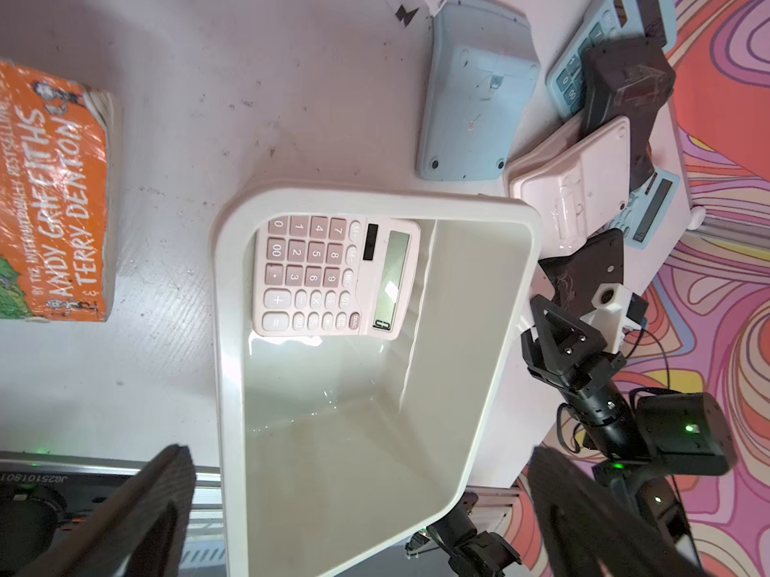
Question: To center the orange book at 15,173 on the gripper's axis, what sideways and vertical motion is required?
a: right 7.0 inches / down 2.4 inches b: left 7.0 inches / down 2.4 inches c: right 7.0 inches / up 2.4 inches d: left 7.0 inches / up 2.4 inches
Answer: d

